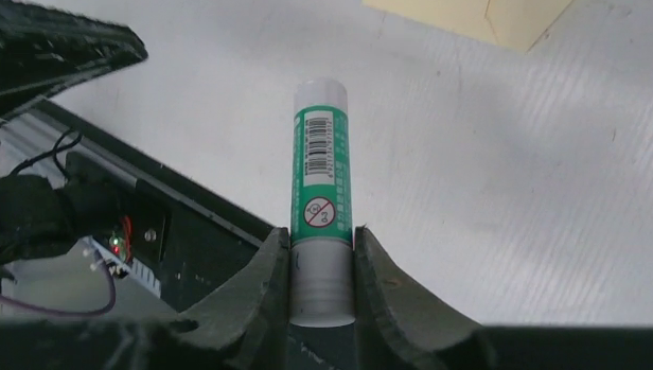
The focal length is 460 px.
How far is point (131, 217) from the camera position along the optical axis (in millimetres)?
536

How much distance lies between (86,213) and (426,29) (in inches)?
16.33

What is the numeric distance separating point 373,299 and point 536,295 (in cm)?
26.6

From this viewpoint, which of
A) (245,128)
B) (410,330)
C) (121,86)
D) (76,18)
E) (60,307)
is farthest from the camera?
(60,307)

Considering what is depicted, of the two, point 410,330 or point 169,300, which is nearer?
point 410,330

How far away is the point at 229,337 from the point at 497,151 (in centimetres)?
28.2

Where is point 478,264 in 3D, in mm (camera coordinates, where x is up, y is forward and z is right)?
(-58, 330, 110)

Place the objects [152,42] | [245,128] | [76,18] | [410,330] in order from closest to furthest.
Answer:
1. [410,330]
2. [76,18]
3. [245,128]
4. [152,42]

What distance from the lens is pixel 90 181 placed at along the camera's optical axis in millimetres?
551

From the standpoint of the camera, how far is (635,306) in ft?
0.923

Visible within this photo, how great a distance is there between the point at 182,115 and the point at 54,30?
35.6 cm

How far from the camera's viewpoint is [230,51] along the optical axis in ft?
1.388

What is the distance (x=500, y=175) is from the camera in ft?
1.023

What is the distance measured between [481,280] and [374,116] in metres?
0.146

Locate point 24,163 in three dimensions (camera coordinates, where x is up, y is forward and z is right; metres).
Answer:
(0.025, 0.534, -0.354)

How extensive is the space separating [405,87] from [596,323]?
0.672 feet

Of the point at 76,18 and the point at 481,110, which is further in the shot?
the point at 481,110

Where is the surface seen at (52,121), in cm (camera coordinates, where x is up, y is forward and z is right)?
(8.6, 61.3, -36.9)

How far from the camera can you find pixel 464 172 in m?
0.325

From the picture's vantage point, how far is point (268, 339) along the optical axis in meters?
0.084

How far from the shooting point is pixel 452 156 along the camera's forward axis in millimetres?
328

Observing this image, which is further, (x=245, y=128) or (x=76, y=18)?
(x=245, y=128)

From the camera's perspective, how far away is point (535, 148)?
0.297 meters
